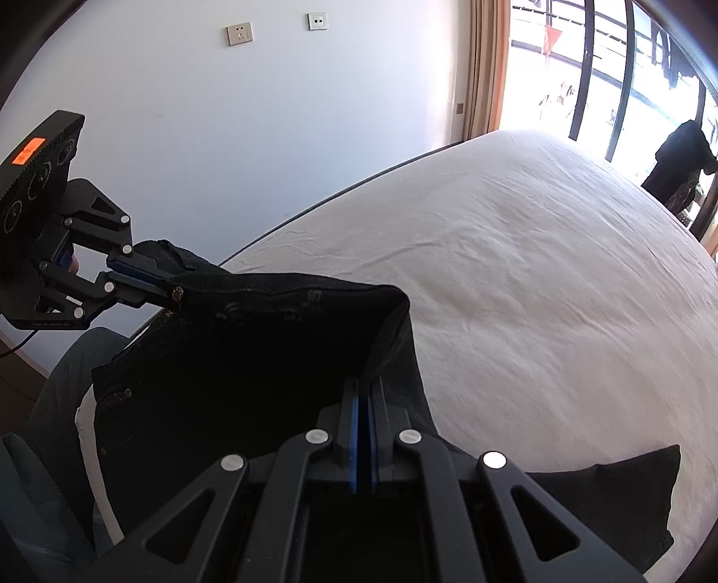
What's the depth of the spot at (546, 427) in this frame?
About 17.9 cm
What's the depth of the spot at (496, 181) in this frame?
About 39.1 cm
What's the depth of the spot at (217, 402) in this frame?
About 21.0 cm
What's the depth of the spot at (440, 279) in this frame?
About 27.6 cm
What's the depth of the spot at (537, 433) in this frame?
About 17.8 cm
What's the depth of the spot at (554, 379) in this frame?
About 20.1 cm
